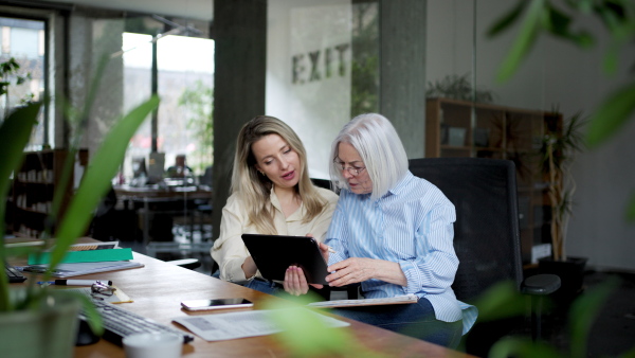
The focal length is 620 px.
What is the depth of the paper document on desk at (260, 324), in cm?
125.7
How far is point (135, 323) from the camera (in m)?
1.193
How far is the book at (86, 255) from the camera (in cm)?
217.4
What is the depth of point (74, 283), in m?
1.764
